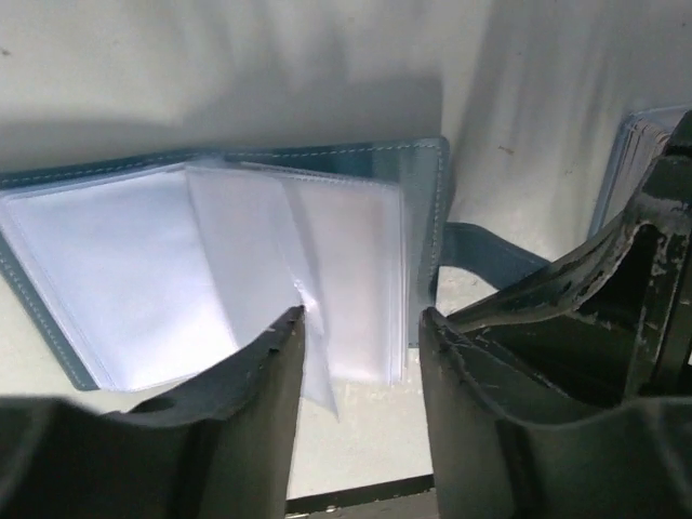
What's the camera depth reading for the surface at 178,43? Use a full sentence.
The estimated depth of the surface at 178,43 from the camera is 0.136 m.

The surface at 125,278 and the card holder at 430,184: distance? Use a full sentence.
A string stretched from the surface at 125,278 to the card holder at 430,184 would measure 0.123 m.

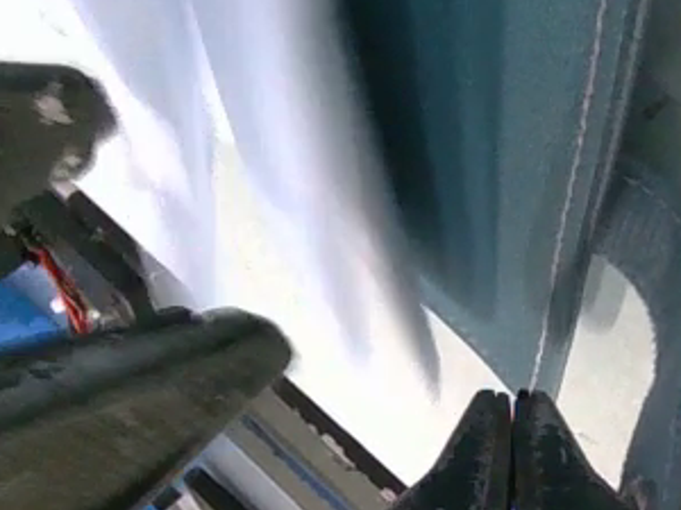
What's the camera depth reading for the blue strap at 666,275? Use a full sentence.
The estimated depth of the blue strap at 666,275 from the camera is 0.121 m.

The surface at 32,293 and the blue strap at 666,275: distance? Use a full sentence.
A string stretched from the surface at 32,293 to the blue strap at 666,275 would measure 0.451 m.

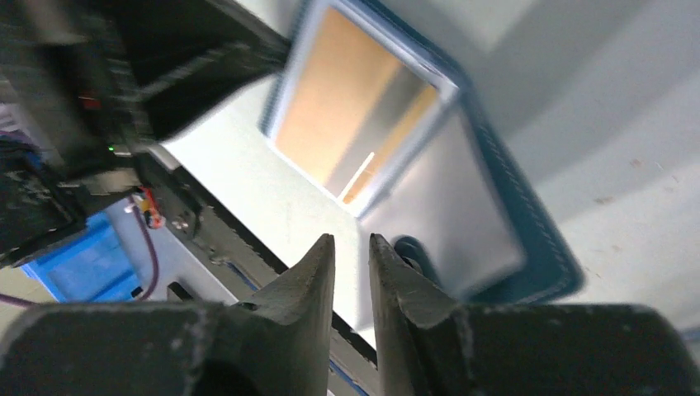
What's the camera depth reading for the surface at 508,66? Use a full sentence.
The estimated depth of the surface at 508,66 from the camera is 0.124 m.

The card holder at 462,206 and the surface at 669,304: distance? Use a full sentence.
A string stretched from the card holder at 462,206 to the surface at 669,304 would measure 0.086 m.

